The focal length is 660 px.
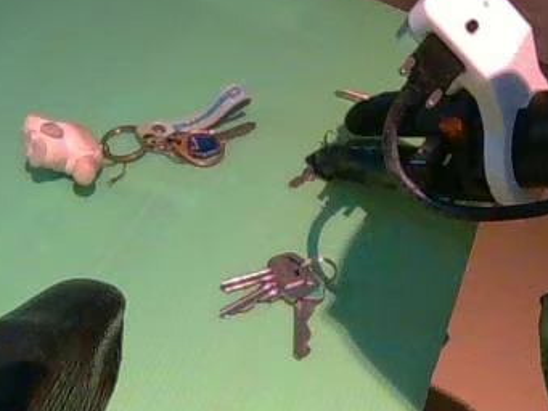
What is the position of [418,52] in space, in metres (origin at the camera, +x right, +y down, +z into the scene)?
(0.061, -0.064, 0.280)

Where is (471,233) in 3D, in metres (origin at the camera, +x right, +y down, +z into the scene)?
(0.112, 0.017, 0.370)

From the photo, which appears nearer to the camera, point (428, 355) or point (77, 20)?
point (428, 355)

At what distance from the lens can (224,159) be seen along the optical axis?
1.239 ft

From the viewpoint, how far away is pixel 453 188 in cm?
32.4

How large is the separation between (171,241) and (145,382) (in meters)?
0.08

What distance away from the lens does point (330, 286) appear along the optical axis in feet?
1.09

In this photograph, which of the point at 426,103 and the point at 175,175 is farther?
the point at 175,175

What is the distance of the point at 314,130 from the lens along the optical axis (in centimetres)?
40.6

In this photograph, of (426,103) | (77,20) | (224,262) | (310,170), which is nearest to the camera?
(426,103)

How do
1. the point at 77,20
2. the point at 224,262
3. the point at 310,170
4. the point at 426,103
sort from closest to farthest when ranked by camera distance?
1. the point at 426,103
2. the point at 224,262
3. the point at 310,170
4. the point at 77,20

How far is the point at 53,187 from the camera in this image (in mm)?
344

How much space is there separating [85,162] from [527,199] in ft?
0.71

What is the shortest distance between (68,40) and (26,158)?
4.75 inches

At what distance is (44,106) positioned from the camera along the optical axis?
0.38m

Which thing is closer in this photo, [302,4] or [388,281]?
[388,281]

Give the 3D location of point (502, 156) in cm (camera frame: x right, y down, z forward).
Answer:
(10.3, -2.2, 29.7)

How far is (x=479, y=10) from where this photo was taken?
0.28 metres

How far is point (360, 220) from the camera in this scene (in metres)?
0.36

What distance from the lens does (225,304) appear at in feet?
1.03

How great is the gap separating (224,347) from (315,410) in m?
0.05

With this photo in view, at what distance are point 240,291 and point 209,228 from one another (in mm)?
41

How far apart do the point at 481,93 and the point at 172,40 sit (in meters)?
0.23
